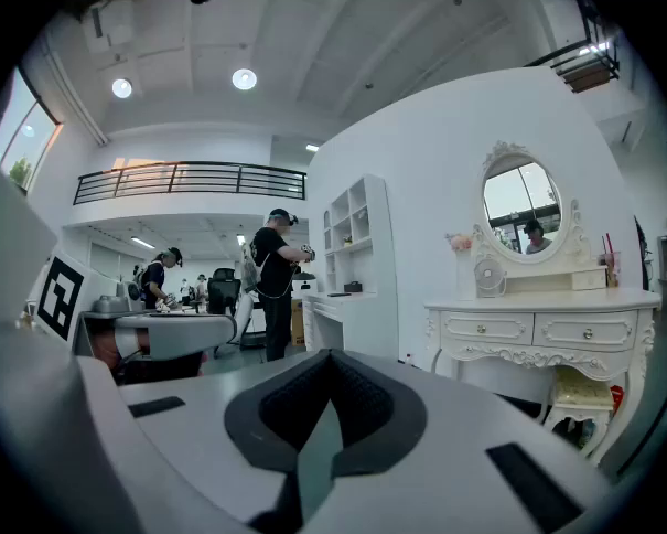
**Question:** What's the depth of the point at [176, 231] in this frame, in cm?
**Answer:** 336.0 cm

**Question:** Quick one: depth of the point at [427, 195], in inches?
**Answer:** 45.7 in

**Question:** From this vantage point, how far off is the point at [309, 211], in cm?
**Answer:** 343.1 cm

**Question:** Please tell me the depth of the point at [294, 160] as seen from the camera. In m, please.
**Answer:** 3.972 m

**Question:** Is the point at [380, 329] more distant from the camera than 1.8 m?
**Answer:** Nope

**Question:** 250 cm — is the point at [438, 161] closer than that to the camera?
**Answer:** Yep

